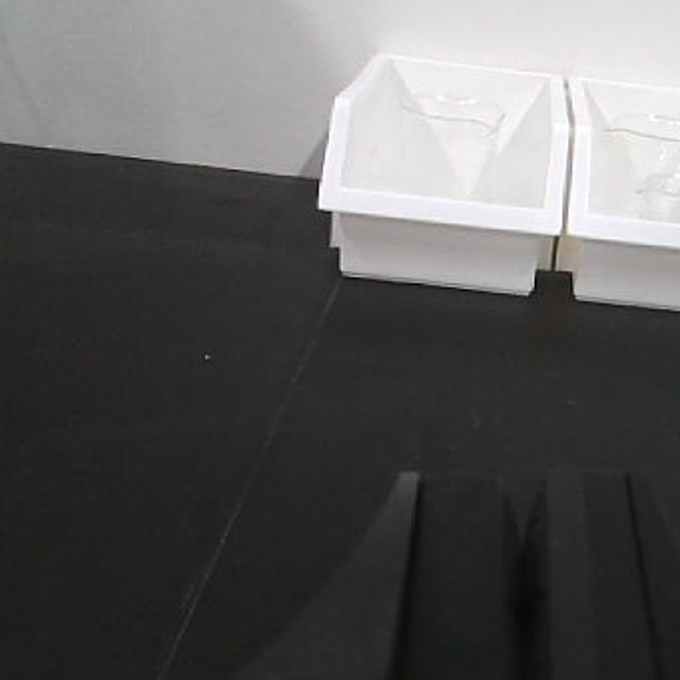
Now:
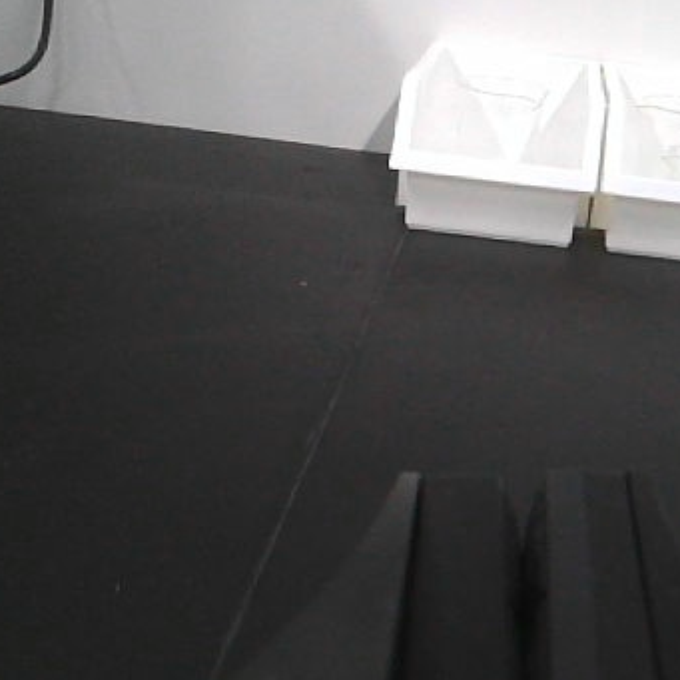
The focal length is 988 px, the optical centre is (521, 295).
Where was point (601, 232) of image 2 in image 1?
[568, 275]
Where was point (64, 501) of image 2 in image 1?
out of view
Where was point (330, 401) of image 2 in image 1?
[220, 531]
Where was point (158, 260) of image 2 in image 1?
[29, 329]
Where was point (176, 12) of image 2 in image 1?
[78, 22]
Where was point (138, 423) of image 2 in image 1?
out of view
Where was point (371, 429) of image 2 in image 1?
[271, 573]
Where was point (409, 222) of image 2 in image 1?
[344, 268]
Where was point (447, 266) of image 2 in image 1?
[386, 325]
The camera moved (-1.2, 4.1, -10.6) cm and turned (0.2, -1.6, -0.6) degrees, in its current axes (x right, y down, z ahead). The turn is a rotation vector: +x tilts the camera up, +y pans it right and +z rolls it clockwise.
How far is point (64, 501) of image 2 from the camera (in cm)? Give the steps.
Match in image 1: out of view, so can't triangulate
Depth ~ 41.3 cm
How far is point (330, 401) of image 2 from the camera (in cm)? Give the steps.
Match in image 1: (220, 531)
Lens distortion: small
Without the rotation = (220, 531) rotated by (-0.2, 1.6, 0.6) degrees = (247, 530)
Shift in y = 530 - 401 = 129 px
Pixels from centre = 530 - 295 = 235 px
Depth = (focal length * move down - pixels from centre * move ahead) / shift = (988 * 4.1 - 235 * (-10.6)) / 129 = (4050.8 - (-2491)) / 129 = 6541.8 / 129 = 50.7 cm
